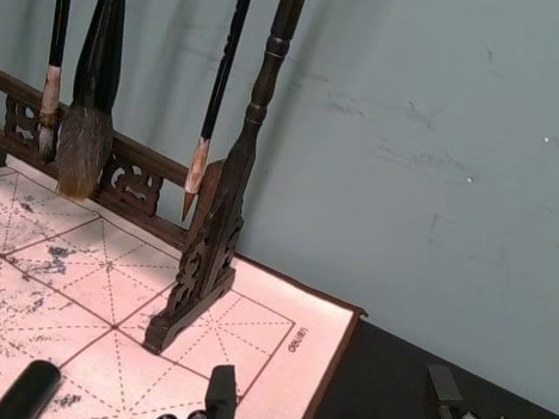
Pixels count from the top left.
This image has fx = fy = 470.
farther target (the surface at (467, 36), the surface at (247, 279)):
surface at (247, 279)
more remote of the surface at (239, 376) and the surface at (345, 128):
surface at (345, 128)
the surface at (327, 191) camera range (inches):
16.0
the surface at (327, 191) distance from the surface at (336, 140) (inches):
1.8
